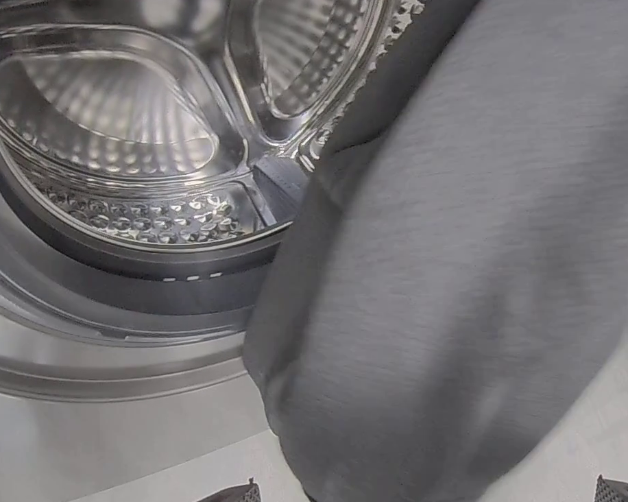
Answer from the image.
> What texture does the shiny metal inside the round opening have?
It has rows of raised bumps and dimples, with ridged areas on the back wall.
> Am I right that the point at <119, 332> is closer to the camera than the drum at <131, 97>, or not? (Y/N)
Y
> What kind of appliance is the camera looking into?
A front-loading washing machine or dryer
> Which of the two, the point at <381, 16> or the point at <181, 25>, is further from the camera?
point at <381, 16>
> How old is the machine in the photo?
I can't tell its age from the photo.
